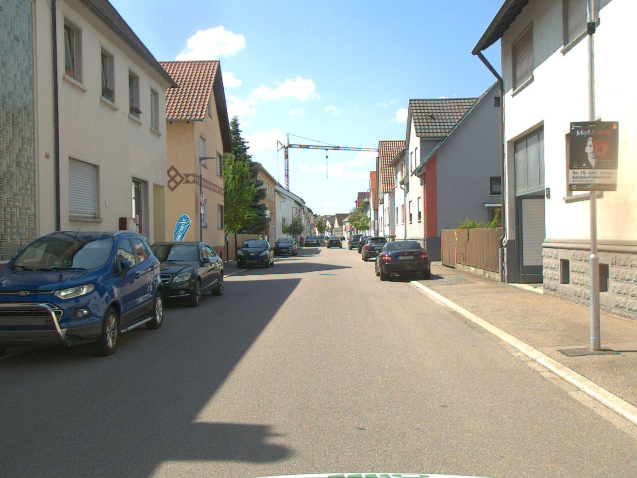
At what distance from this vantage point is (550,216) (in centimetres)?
1511

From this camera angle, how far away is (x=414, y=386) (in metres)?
6.60

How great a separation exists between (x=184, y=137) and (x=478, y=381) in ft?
79.1

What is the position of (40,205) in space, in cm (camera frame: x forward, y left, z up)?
(1380, 585, 67)

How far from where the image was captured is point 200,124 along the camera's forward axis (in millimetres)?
30684

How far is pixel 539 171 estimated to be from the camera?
1645 cm

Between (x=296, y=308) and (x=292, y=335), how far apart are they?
12.2 feet

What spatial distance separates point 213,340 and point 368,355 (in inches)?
106

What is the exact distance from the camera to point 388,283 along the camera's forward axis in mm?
20687

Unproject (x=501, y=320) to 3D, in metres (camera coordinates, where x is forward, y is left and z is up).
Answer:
(11.27, -3.25, -1.37)

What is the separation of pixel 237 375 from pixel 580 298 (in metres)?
8.52

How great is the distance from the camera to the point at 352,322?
11.5 metres

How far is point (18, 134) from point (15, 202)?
51.1 inches

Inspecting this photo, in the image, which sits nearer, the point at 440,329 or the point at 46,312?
the point at 46,312

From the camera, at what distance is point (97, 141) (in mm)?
17057

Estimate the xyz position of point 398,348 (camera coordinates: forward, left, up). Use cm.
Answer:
(888, -111, -145)

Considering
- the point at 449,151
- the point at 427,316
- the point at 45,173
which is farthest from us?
the point at 449,151

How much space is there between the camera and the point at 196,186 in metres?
29.1

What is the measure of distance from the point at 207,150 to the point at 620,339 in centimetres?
2622

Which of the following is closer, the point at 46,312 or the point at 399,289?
the point at 46,312

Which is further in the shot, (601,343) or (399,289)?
(399,289)

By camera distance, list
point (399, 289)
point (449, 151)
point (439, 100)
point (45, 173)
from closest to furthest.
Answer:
point (45, 173)
point (399, 289)
point (449, 151)
point (439, 100)

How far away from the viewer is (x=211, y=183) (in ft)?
110
